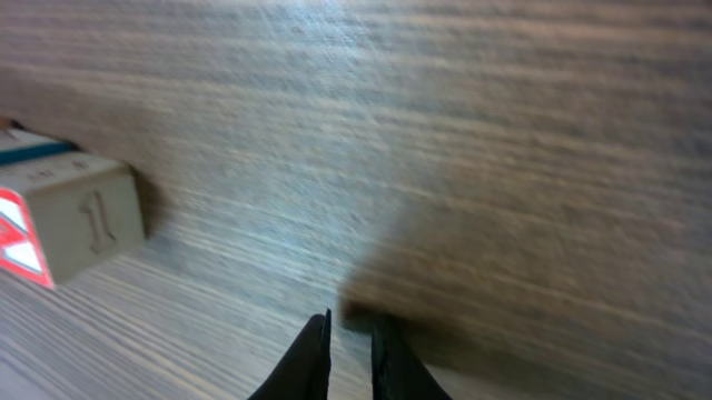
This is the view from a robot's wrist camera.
Measured from the fingertips, the whitish drawn-on cube at (70, 215) is 8.5 centimeters away.
